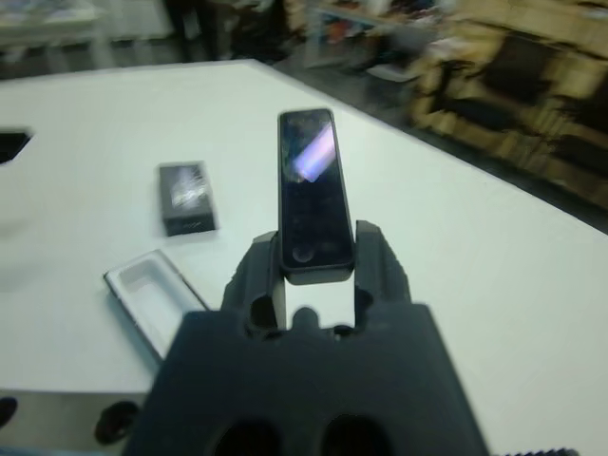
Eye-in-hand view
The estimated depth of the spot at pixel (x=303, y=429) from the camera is 4.3 cm.
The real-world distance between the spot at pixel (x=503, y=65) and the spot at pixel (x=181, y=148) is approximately 262.0 cm.
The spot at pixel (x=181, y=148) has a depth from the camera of 43.4 cm.
